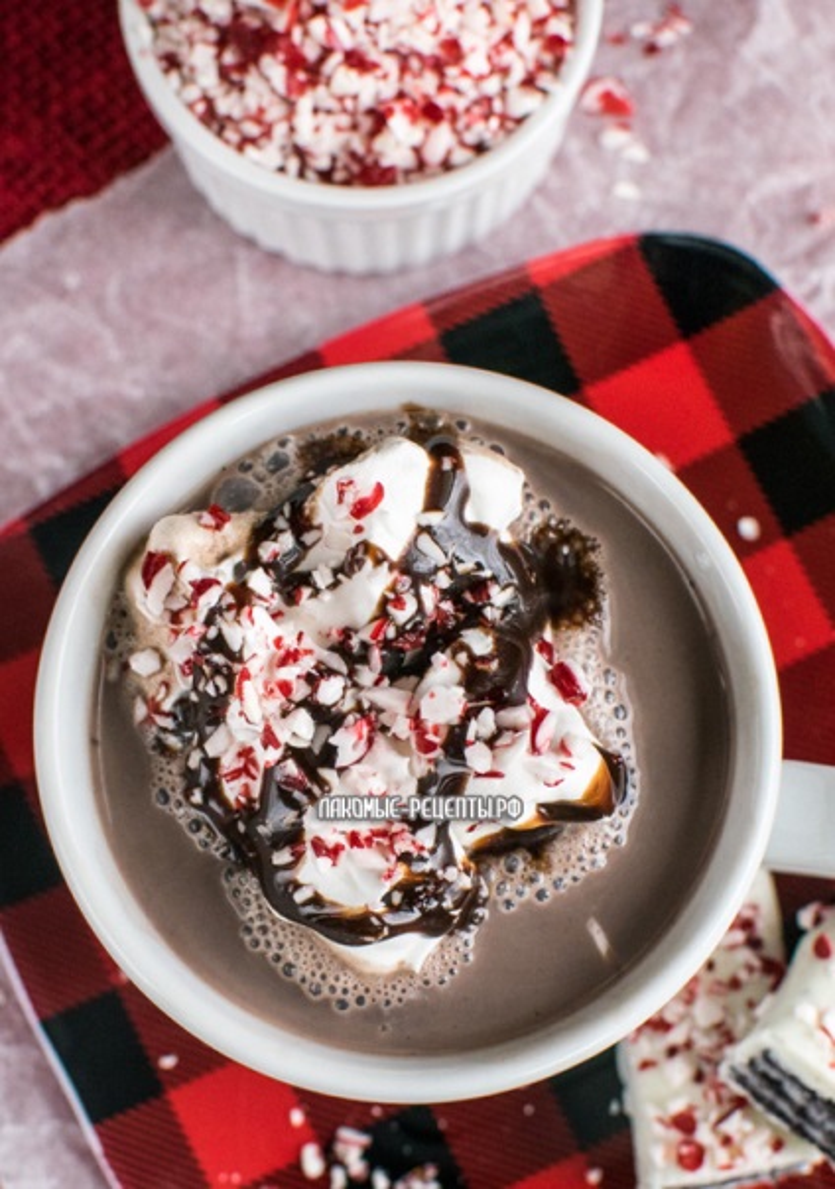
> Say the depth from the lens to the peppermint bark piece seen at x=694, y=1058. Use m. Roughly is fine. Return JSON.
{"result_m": 0.33}
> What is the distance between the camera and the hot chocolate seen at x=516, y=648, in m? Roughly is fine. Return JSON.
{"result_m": 0.27}
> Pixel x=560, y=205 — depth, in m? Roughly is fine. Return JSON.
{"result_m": 0.35}
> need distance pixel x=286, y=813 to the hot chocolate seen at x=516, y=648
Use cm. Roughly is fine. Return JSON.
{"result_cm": 4}
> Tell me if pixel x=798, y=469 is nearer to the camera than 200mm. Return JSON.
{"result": false}
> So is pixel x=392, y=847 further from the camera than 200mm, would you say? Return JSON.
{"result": true}
